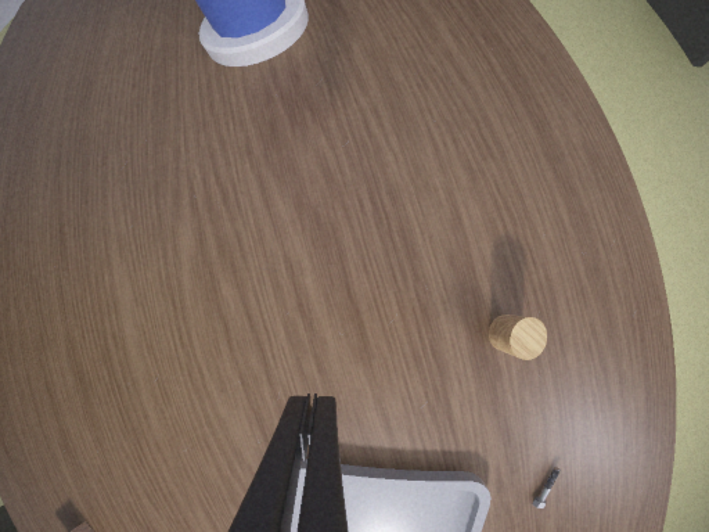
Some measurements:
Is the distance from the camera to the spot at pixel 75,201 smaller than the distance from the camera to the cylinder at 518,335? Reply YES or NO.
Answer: NO
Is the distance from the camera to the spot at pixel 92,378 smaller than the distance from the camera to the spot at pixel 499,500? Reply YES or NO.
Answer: NO
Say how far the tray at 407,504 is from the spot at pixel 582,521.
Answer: about 6.1 inches
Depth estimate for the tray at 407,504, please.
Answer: about 6.7 inches
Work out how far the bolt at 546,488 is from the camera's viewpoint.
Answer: about 6.3 inches
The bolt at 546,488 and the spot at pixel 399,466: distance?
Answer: about 4.2 inches
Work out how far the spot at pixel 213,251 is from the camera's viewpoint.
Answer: about 7.8 inches
